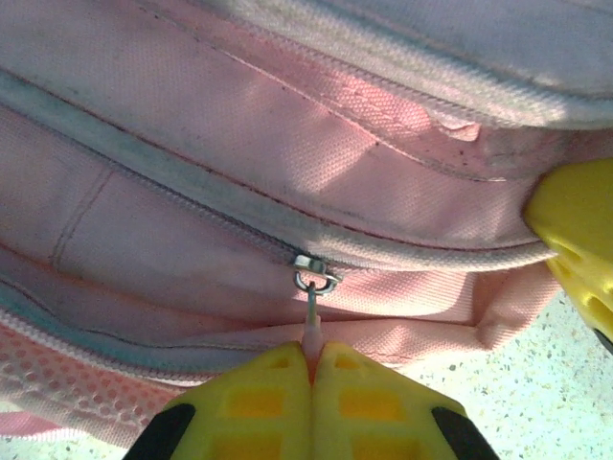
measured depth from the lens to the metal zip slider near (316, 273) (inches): 3.6
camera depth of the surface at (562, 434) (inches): 8.2
